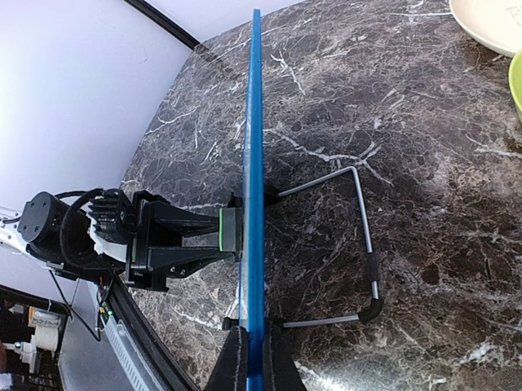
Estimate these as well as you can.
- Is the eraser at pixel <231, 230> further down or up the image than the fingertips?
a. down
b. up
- b. up
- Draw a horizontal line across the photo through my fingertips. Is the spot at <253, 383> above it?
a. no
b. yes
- a. no
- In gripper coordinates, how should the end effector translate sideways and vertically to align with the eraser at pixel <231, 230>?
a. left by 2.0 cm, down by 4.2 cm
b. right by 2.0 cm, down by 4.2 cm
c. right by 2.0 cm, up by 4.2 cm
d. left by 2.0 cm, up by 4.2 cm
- a. left by 2.0 cm, down by 4.2 cm
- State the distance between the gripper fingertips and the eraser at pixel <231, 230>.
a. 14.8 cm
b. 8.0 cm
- a. 14.8 cm
